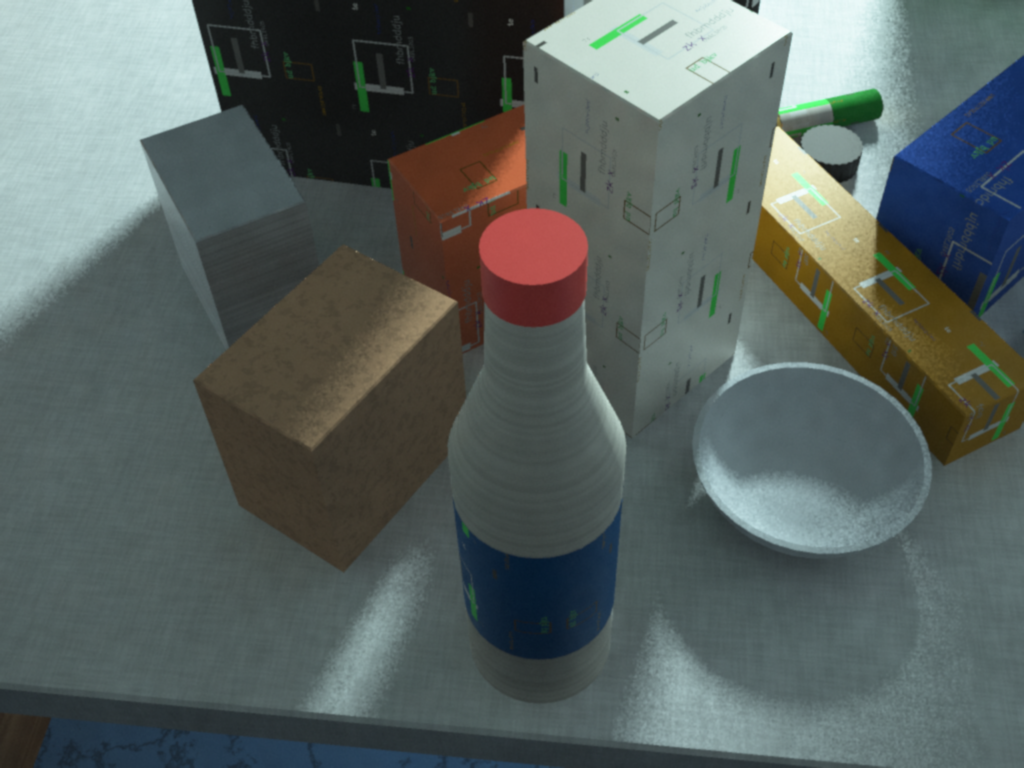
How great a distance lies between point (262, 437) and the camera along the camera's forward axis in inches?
18.89

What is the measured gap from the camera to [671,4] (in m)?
0.471

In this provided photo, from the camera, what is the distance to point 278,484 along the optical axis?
1.656 ft

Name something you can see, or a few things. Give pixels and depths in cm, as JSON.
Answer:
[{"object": "box", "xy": [656, 179], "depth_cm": 44.8}]

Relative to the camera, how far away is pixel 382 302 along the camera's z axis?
50.7 cm

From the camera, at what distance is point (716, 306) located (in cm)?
55.5

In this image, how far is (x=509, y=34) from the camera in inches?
23.30

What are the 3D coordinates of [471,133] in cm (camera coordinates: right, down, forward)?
(-1.9, -12.0, 57.3)

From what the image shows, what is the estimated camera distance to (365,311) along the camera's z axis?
1.652 feet

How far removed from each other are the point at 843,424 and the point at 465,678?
21.3cm

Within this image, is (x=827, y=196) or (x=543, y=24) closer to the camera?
(x=543, y=24)

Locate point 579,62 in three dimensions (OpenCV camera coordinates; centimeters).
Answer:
(2.5, -12.1, 44.9)

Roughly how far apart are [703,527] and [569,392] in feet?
0.667

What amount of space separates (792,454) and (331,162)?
309 millimetres

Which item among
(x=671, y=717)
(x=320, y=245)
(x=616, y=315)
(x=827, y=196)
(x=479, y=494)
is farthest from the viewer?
(x=320, y=245)

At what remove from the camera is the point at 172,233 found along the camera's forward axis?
2.058 ft

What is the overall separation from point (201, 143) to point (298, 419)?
0.611 ft
